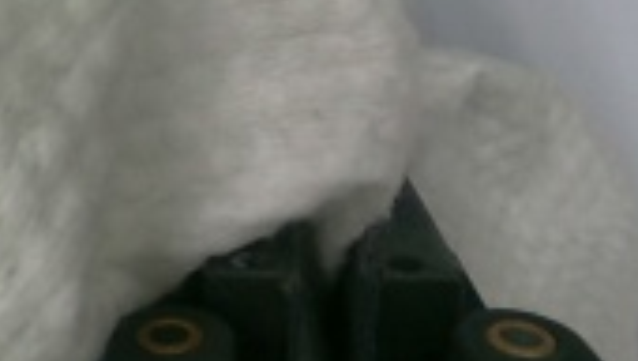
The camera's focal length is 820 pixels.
Question: Estimate the camera's range to the white knit cloth near (39, 122). Measure in inches.
Answer: 2.7

Question: Say the depth of the spot at (591, 47). Measure in inches.
Answer: 8.9

Question: Between the spot at (230, 306) and the white knit cloth near (39, 122), what's the distance in inches?
Answer: 1.0

Question: Please estimate how far the spot at (16, 287) lies from the spot at (373, 235). Measure in inches.
Answer: 1.4

